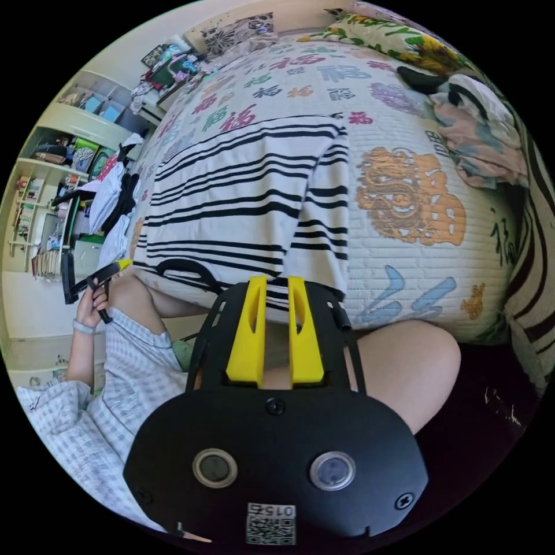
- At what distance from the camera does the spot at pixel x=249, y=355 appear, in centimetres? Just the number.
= 6.7
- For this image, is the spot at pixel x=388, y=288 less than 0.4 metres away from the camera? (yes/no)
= Yes
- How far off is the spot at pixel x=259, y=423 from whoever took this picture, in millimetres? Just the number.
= 40
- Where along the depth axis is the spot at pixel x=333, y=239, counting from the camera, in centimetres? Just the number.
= 21.7
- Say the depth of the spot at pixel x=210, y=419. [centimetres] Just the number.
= 3.9
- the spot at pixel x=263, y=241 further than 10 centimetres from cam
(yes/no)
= Yes
